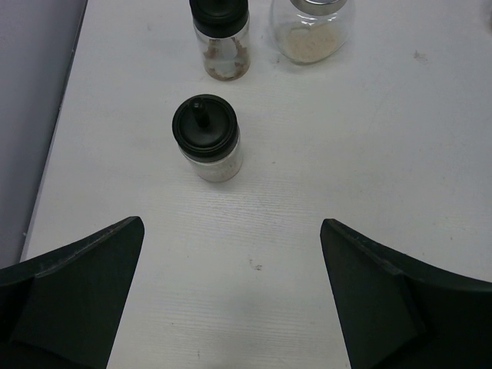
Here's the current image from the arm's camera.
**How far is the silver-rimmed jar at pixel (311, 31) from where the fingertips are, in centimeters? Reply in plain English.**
The silver-rimmed jar at pixel (311, 31) sits 28.9 cm from the gripper's fingertips.

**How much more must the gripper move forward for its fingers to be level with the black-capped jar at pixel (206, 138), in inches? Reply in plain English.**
The approach-axis offset between the TCP and the black-capped jar at pixel (206, 138) is 5.0 in.

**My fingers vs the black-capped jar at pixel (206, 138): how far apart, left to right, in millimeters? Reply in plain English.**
I need to move sideways to line up with the black-capped jar at pixel (206, 138), and the move is 28 mm to the left.

